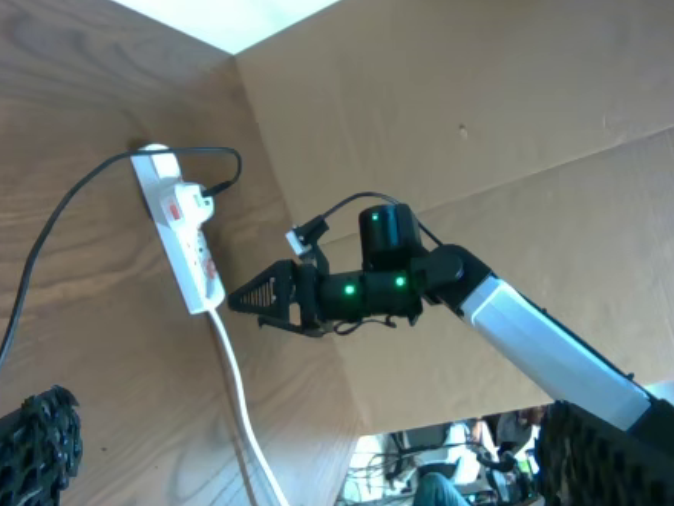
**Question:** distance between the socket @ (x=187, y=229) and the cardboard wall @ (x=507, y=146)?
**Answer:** 0.570 meters.

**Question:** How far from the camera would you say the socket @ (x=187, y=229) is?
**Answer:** 0.581 meters.

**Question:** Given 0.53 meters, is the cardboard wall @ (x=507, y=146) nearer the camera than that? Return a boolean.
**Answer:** False

